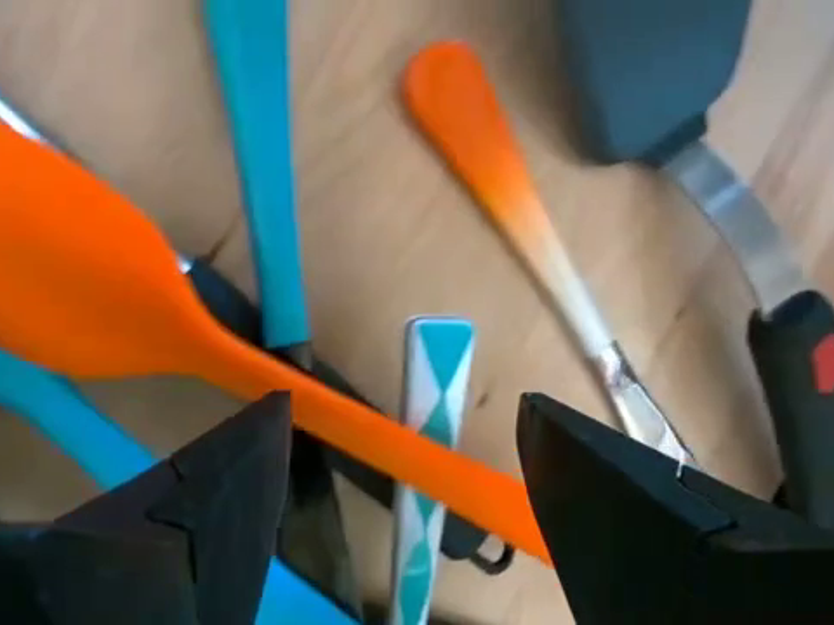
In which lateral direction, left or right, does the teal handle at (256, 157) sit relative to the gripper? Left for the teal handle at (256, 157).
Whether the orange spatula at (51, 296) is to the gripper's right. no
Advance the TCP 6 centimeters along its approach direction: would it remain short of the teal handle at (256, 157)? no
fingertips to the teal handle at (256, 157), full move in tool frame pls It's 3.3 centimeters left, 4.6 centimeters up and 4.0 centimeters forward in the gripper's frame.
